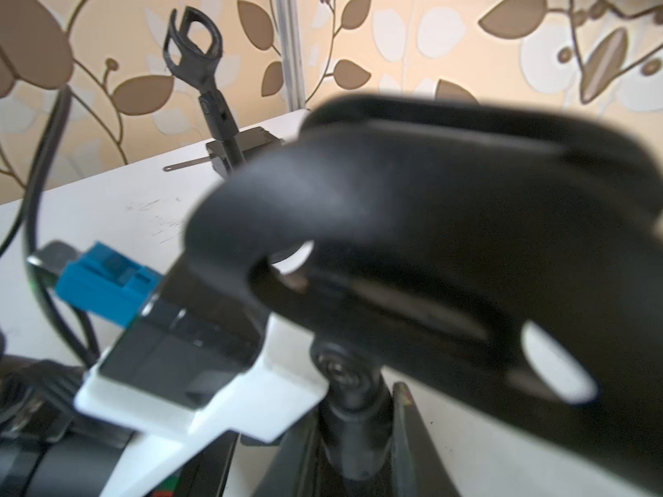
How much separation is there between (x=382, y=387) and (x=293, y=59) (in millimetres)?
754

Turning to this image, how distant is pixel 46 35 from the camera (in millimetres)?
436

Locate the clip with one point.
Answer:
(442,257)

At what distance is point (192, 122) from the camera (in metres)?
0.61

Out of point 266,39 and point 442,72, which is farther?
point 266,39

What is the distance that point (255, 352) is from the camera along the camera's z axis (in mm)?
69

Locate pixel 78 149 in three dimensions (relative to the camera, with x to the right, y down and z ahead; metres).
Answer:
(-0.442, -0.162, 0.518)

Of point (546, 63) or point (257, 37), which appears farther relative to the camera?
point (257, 37)

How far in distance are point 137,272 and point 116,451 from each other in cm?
7.5

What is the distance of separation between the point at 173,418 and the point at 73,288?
1.53 inches

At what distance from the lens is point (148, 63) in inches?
20.64

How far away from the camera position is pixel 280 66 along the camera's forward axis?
2.228 feet

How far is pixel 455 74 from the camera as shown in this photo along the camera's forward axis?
43.3cm

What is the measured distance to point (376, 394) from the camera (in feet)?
0.24

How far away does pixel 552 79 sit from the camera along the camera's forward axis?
0.35 meters

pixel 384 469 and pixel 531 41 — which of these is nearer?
pixel 384 469

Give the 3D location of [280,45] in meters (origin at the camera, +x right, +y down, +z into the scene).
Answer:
(-0.118, -0.446, 0.659)

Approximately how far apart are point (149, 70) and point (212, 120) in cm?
38.9
